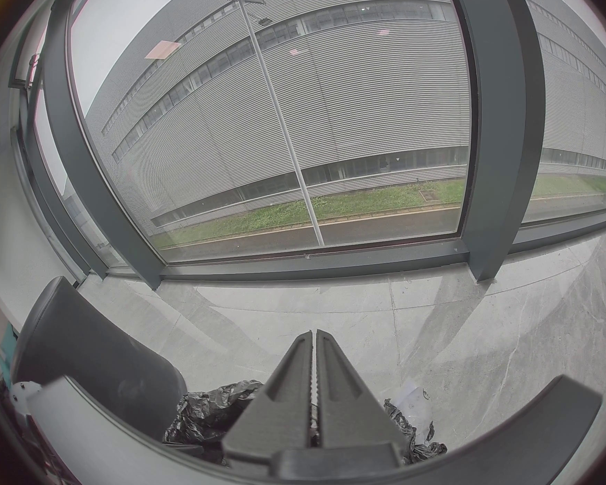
* **proximity winner the spot at (151,193) vs the spot at (321,93):** the spot at (321,93)
* **proximity winner the spot at (247,103) vs the spot at (379,298):** the spot at (247,103)
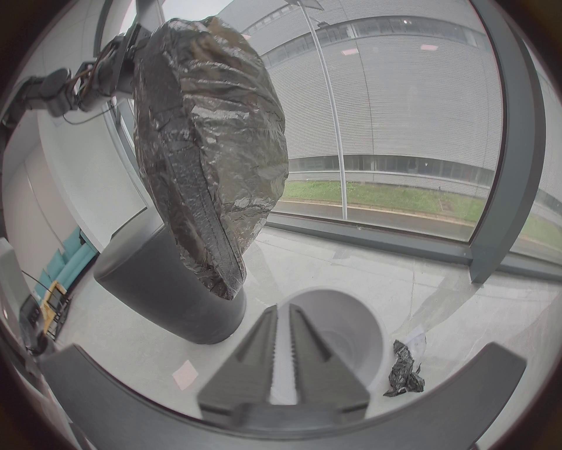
* **proximity winner the spot at (151,284) vs the spot at (406,262):** the spot at (151,284)
* **proximity winner the spot at (322,188) vs the spot at (206,332):** the spot at (206,332)
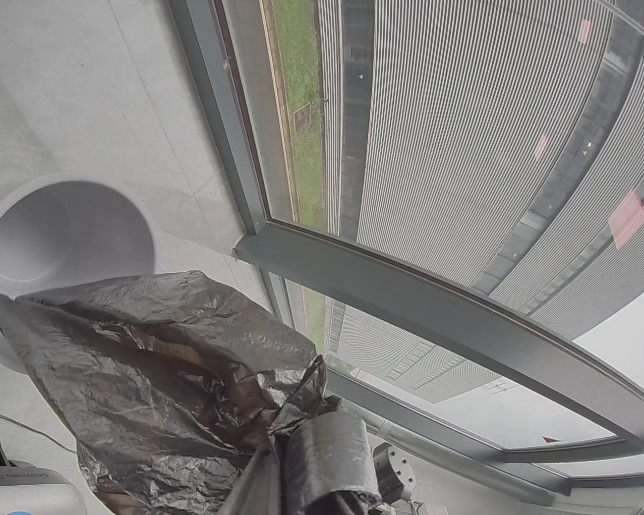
* **proximity winner the spot at (167,224) vs the spot at (476,425):** the spot at (167,224)
* **proximity winner the spot at (136,112) vs the spot at (178,104):** the spot at (136,112)
